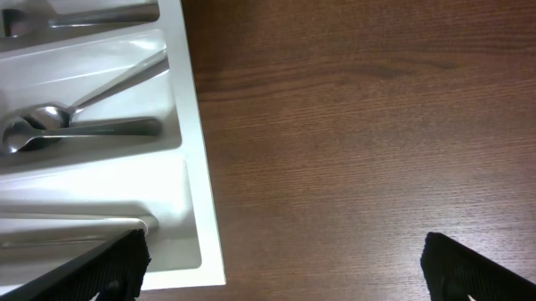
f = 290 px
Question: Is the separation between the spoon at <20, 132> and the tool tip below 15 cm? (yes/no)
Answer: no

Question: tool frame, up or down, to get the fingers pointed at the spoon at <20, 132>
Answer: down

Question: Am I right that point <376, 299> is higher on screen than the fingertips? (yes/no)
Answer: no

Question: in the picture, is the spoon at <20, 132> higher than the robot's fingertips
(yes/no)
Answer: yes

